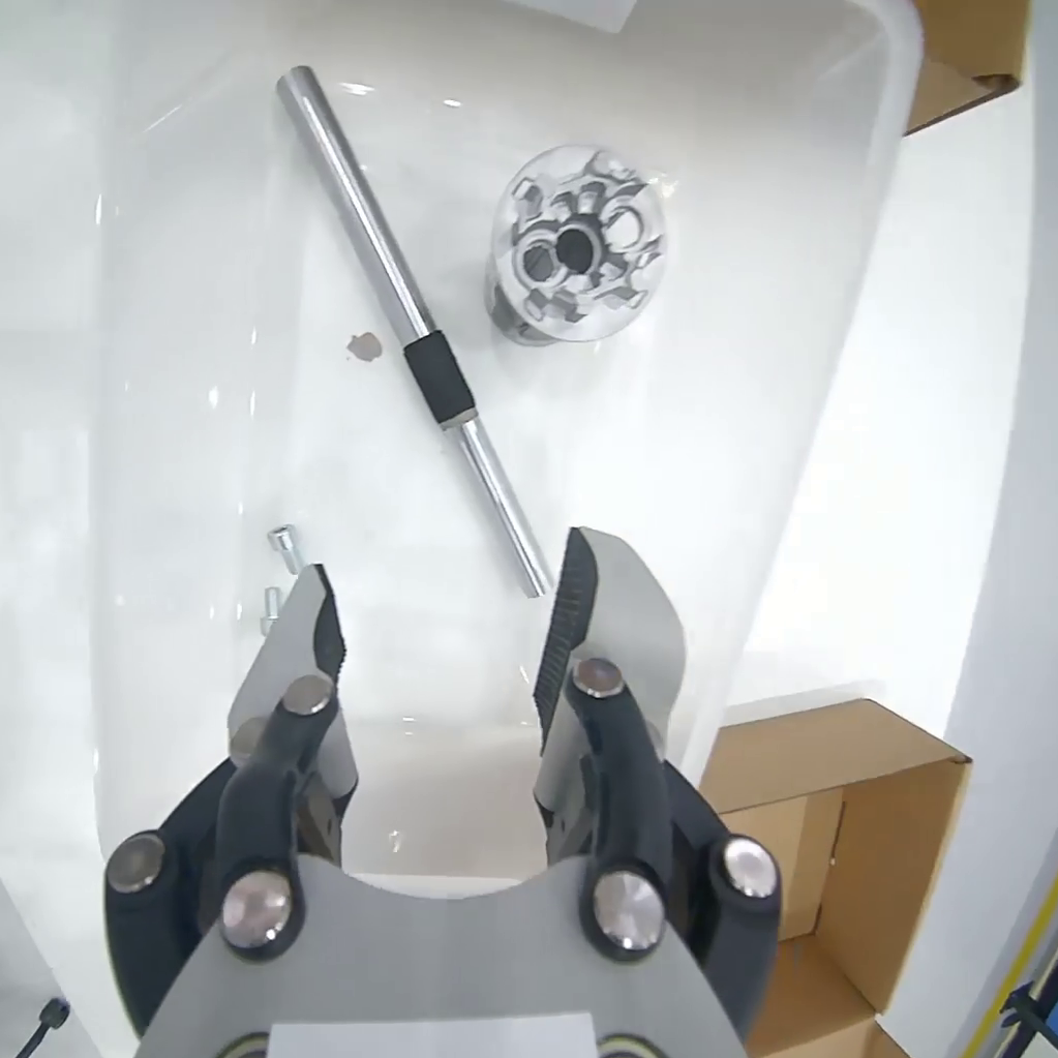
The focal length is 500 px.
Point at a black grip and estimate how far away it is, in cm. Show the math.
Pixel: (431, 362)
Endpoints: (421, 339), (458, 417)
Size in the image = sqrt((458 - 421)**2 + (417 - 339)**2) = 86 px
Actual size ~ 3.4 cm
Distance from the camera = focal length * actual size / size in the image = 500 * 3.4 / 86 = 19.8 cm
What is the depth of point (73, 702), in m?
0.23
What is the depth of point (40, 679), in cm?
22.8
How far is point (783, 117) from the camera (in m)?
0.21
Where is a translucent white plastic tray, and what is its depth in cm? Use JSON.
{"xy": [243, 419], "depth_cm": 21.3}
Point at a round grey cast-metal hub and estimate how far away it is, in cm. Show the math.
Pixel: (578, 225)
Endpoints: (575, 146), (575, 340)
Size in the image = 340 - 146 = 194 px
Actual size ~ 5.8 cm
Distance from the camera = focal length * actual size / size in the image = 500 * 5.8 / 194 = 14.9 cm
